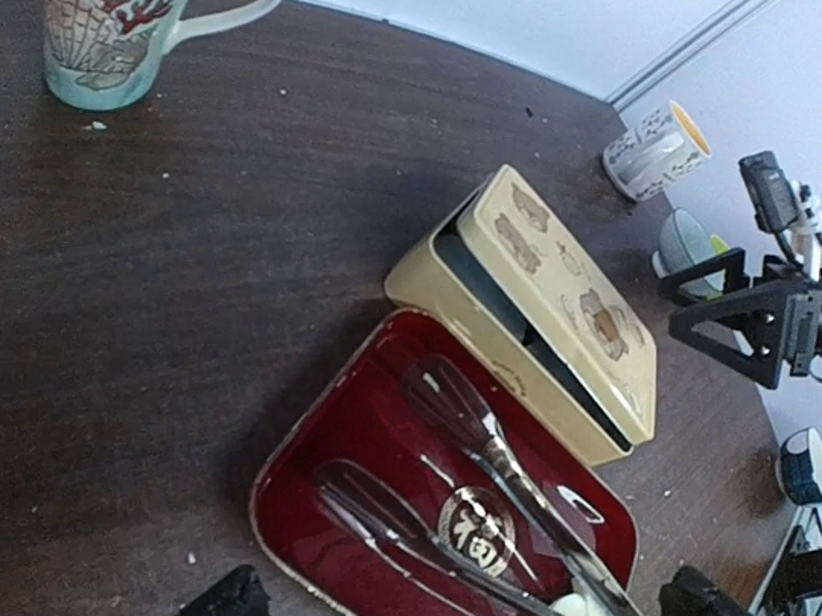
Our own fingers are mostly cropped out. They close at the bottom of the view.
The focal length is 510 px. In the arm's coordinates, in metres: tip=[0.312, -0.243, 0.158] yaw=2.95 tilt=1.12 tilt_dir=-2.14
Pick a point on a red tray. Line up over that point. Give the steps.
Red tray: at (364, 423)
Going straight down, the gripper lands at: (263, 600)
Gap right in the image ~ 0.040 m
Gap up in the image ~ 0.096 m
Image right, in the arm's axes = (cos(yaw), sin(yaw)) = (cos(2.95), sin(2.95)) = (-0.982, 0.190)
Image up, in the arm's axes = (-sin(yaw), cos(yaw)) = (-0.190, -0.982)
Move = gap right * image right + gap up * image up = 0.040 * (-0.982, 0.190) + 0.096 * (-0.190, -0.982) = (-0.058, -0.087) m
Target = tip + move = (0.312, -0.243) + (-0.058, -0.087) = (0.254, -0.330) m
Distance to move = sqrt((-0.058)**2 + (-0.087)**2) = 0.105 m
Lined up to begin with (within 0.02 m)? 0.105 >= 0.02, so no
